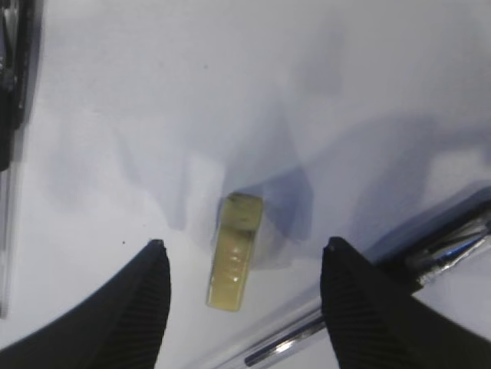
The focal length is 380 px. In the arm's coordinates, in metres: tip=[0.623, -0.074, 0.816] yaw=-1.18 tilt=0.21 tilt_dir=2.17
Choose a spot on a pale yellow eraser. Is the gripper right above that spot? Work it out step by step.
Pale yellow eraser: pixel (235, 262)
Spot straight below the gripper: (243, 249)
Error right in the image: about -0.002 m
Error up in the image: about 0.000 m
Image right, in the arm's axes = (cos(yaw), sin(yaw)) = (cos(-1.18), sin(-1.18)) = (0.381, -0.925)
Image up, in the arm's axes = (-sin(yaw), cos(yaw)) = (0.925, 0.381)
Move = error right * image right + error up * image up = -0.002 * (0.381, -0.925) + 0.000 * (0.925, 0.381) = (-0.001, 0.002) m
Target = tip + move = (0.623, -0.074) + (-0.001, 0.002) = (0.622, -0.072) m
Distance to move = sqrt((-0.001)^2 + 0.002^2) = 0.002 m
Lined up (within 0.02 m)? 0.002 < 0.02, so yes
